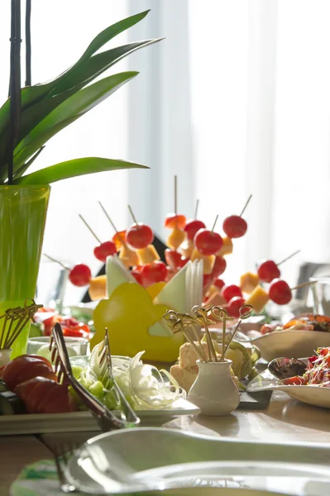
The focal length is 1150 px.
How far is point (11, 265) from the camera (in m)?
1.590
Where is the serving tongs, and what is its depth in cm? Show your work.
Position in the image: (83, 393)
Edge pixels: (51, 331), (127, 426)
Size in pixels = sqrt((127 - 51)^2 + (426 - 331)^2) = 122 px
Physical size ≈ 13.6 cm
Depth = focal length * physical size / size in pixels = 1150 * 13.6 / 122 = 128.2 cm
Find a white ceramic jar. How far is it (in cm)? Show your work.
Position in the image: (214, 388)
Edge pixels: (211, 362), (218, 414)
Size in pixels = sqrt((218 - 211)^2 + (414 - 362)^2) = 52 px
Physical size ≈ 6.6 cm
Depth = focal length * physical size / size in pixels = 1150 * 6.6 / 52 = 146.0 cm
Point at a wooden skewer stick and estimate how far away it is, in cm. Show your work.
Position in the image: (176, 199)
Edge pixels: (175, 175), (175, 228)
Size in pixels = 228 - 175 = 53 px
Physical size ≈ 10.0 cm
Depth = focal length * physical size / size in pixels = 1150 * 10.0 / 53 = 217.0 cm
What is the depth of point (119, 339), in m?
1.860
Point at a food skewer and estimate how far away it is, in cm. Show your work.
Position in the image: (236, 326)
Edge pixels: (220, 360), (249, 305)
Size in pixels = sqrt((249 - 220)^2 + (360 - 305)^2) = 62 px
Physical size ≈ 8.0 cm
Depth = focal length * physical size / size in pixels = 1150 * 8.0 / 62 = 148.4 cm
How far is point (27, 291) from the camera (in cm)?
161.0
